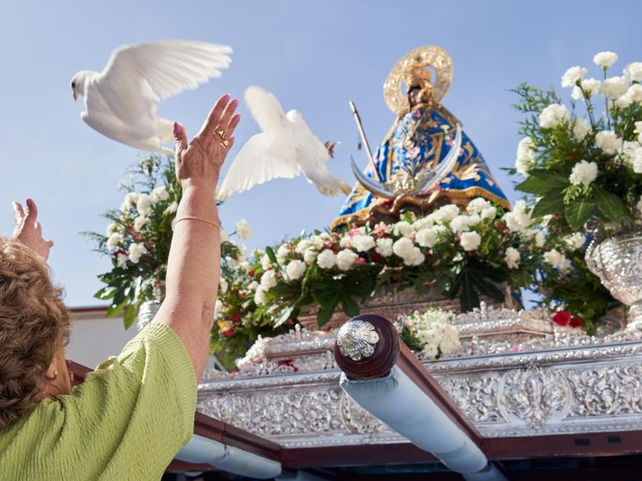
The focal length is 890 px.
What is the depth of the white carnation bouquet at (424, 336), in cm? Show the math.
Edge pixels: (398, 330), (458, 331)
Physical span: about 20.6 cm
Span in pixels = sqrt((458 - 398)^2 + (331 - 330)^2) = 60 px
Depth = focal length * physical span / span in pixels = 890 * 20.6 / 60 = 305.6 cm
